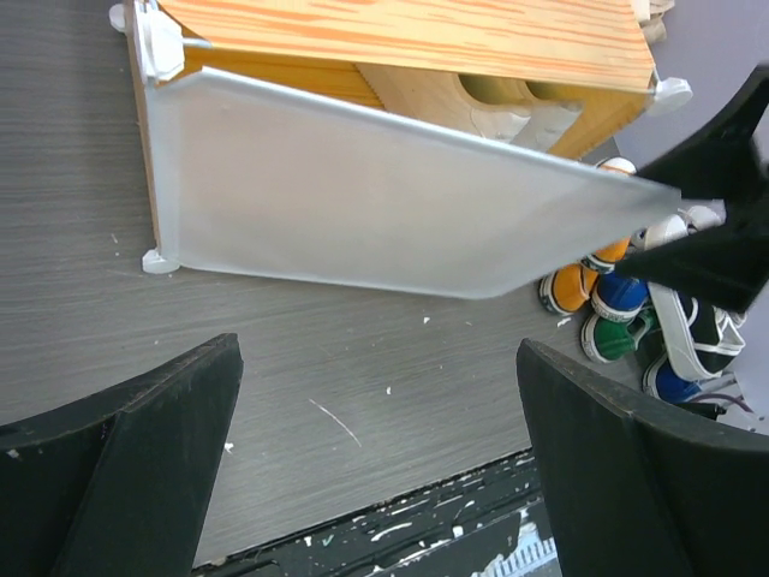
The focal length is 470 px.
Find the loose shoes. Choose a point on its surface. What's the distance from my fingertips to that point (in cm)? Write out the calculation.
Where the fingertips would meet: at (377, 343), depth ≈ 14.9 cm
Loose shoes: at (613, 307), depth ≈ 67.0 cm
Forward = object depth - fingertip depth = 67.0 - 14.9 = 52.1 cm
Right of the fingertips ≈ 32.9 cm
Down from the fingertips ≈ 0.7 cm
Total distance = √(forward² + right² + down²) = √(52.1² + 32.9² + 0.7²) = 61.6 cm
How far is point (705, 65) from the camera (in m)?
0.80
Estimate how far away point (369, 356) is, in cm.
56.5
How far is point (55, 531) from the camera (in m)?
0.07
